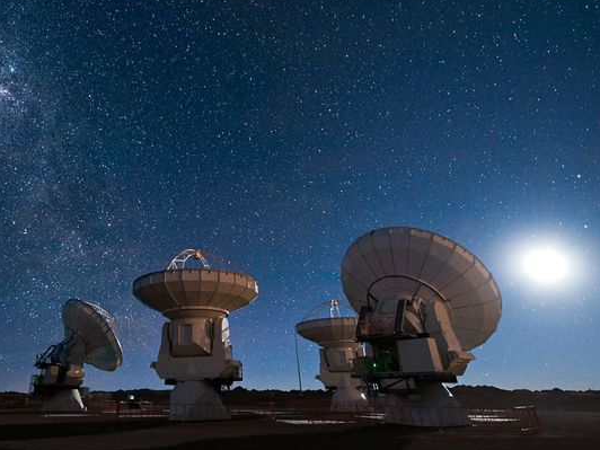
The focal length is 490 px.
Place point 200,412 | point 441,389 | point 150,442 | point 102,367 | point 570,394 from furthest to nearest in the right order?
point 570,394 → point 102,367 → point 200,412 → point 441,389 → point 150,442

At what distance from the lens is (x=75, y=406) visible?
3841 cm

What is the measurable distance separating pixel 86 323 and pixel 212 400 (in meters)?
16.0

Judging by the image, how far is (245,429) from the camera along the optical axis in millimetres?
21822

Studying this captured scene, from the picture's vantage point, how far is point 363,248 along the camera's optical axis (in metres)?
25.2

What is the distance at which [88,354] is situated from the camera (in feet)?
130

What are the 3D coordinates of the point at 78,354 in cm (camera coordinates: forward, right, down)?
(3888, -1820, 1072)

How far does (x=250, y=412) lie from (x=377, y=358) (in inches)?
857

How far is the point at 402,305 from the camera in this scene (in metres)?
23.2

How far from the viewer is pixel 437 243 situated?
2388cm

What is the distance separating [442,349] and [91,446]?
15.4 m

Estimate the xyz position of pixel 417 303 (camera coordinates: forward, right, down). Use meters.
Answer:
(23.91, 5.62, 3.84)

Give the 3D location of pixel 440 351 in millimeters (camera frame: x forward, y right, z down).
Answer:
(22915, 6407, 5849)

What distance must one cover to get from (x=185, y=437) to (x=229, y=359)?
12406mm

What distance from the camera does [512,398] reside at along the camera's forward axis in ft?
248

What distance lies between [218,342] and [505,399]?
60727 mm

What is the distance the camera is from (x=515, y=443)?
1536 centimetres

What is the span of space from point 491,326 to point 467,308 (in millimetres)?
1434

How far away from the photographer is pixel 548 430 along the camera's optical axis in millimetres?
22008

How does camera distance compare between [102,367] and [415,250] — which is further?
[102,367]

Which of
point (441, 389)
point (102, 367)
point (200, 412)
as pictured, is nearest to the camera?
point (441, 389)

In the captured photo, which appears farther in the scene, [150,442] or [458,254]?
[458,254]

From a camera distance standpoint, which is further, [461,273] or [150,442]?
[461,273]
